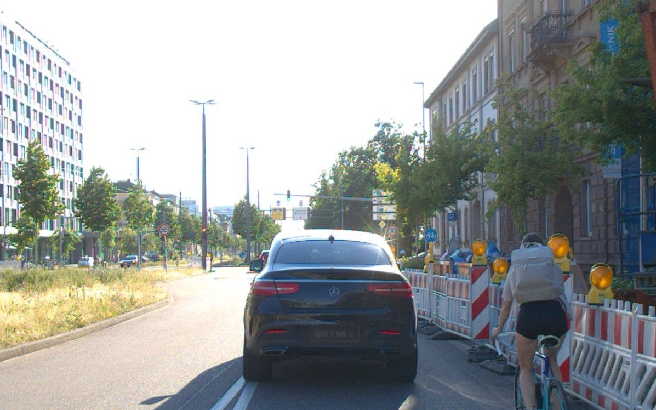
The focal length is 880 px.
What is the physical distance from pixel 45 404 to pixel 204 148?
195ft

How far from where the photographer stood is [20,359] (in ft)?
40.3

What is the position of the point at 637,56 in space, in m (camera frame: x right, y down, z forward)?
(5.53, -2.52, 15.73)

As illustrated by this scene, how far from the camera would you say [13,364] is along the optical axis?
38.7 feet

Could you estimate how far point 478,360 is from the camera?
1229cm

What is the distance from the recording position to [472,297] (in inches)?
493

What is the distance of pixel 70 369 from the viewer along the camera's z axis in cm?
1132

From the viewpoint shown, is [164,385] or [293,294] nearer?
[293,294]

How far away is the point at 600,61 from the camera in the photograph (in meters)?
15.7

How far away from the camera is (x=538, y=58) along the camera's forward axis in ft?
112

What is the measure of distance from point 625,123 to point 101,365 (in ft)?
33.6

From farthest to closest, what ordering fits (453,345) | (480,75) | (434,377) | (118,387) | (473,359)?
(480,75) > (453,345) > (473,359) > (434,377) > (118,387)

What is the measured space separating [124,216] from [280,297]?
121ft

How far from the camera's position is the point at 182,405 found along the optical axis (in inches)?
344

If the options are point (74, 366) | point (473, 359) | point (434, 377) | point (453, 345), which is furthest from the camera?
point (453, 345)

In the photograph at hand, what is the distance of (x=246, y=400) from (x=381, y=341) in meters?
1.51

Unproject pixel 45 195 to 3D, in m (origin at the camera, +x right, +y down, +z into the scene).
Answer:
(-10.52, -0.33, 33.41)

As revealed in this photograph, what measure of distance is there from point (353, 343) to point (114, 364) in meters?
4.09

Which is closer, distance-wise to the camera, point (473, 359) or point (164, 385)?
point (164, 385)

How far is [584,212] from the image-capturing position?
3118 centimetres

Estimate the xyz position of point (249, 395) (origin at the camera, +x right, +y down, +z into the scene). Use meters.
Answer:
(-0.83, 1.92, 9.33)

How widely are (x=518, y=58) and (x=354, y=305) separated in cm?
3388

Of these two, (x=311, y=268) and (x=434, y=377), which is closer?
(x=311, y=268)
